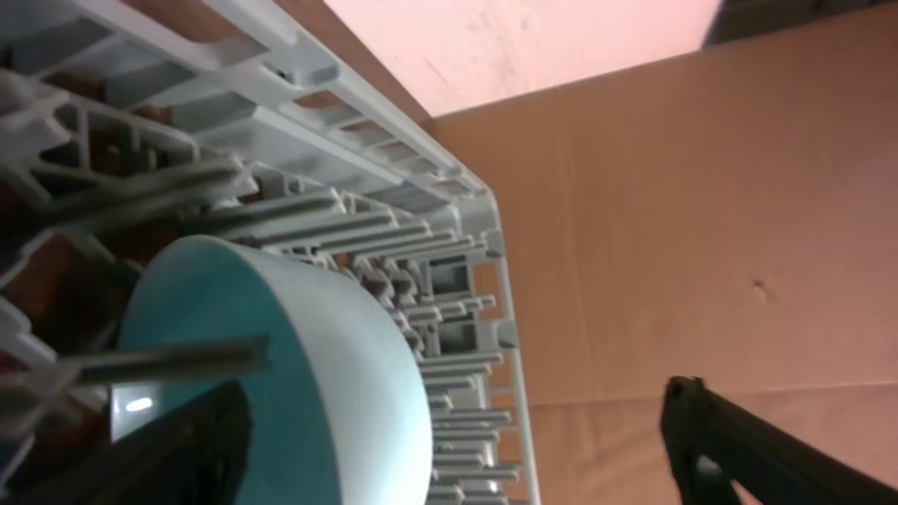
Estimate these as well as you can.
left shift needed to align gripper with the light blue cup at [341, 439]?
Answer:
yep
